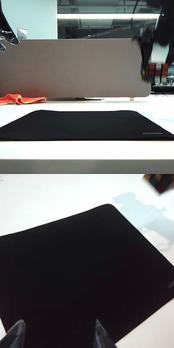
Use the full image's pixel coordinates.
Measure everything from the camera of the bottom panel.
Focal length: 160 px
Q1. Is the cube located at (x=161, y=181) left or right of the robot hand?
A1. right

Q2. How far in front of the tool tip does the cube located at (x=161, y=181) sit along the tool axis, ignoring sideways offset? (in inches)
A2. 12.5 inches

